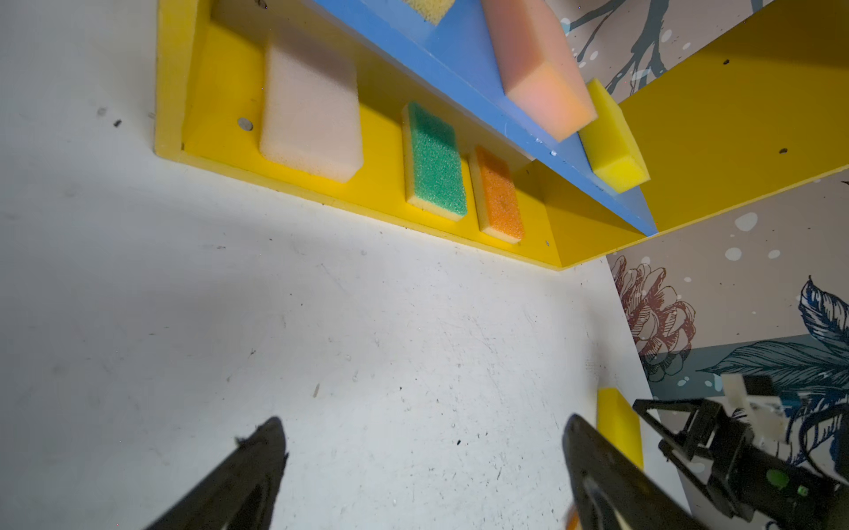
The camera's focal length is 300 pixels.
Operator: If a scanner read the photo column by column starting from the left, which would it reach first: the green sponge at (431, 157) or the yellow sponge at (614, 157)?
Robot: the green sponge
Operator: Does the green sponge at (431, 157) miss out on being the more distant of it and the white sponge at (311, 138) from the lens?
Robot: no
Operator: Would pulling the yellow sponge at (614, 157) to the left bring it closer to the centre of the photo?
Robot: yes
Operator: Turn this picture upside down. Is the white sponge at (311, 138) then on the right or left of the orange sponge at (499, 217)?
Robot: right
